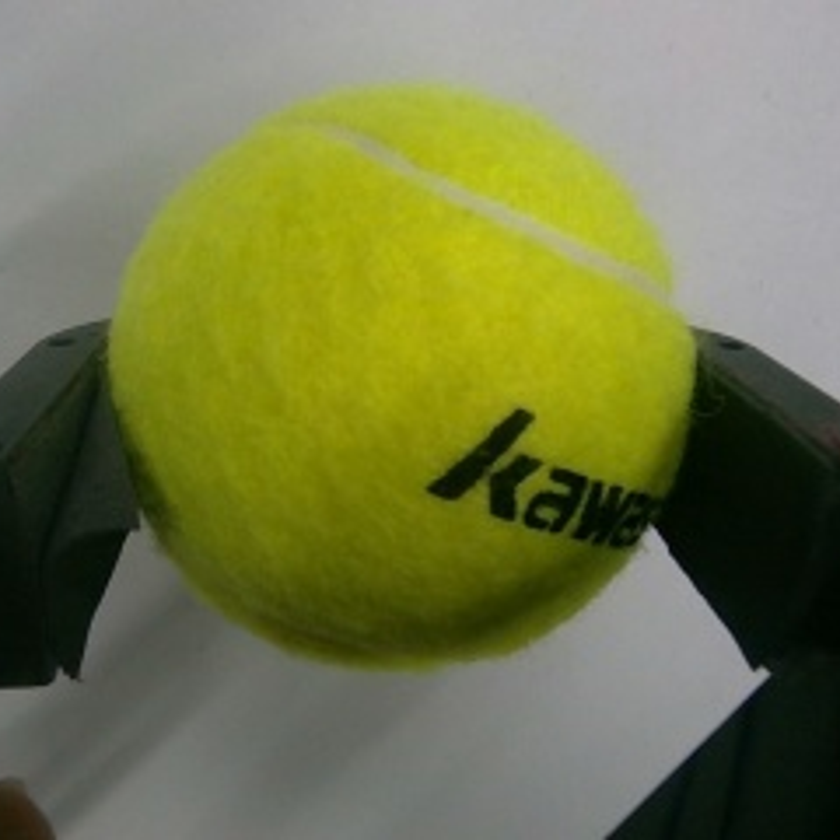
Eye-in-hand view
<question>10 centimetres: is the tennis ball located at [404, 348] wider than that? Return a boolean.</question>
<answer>false</answer>
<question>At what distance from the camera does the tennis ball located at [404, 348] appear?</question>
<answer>58 millimetres</answer>
